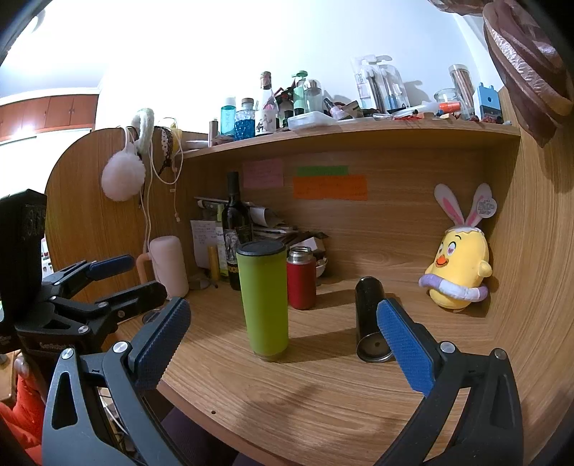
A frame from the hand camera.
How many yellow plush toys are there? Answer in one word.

One

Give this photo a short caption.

Robot gripper facing a cluttered wooden desk

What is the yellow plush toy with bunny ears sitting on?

The wooden desk

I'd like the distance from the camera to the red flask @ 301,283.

approx. 438 mm

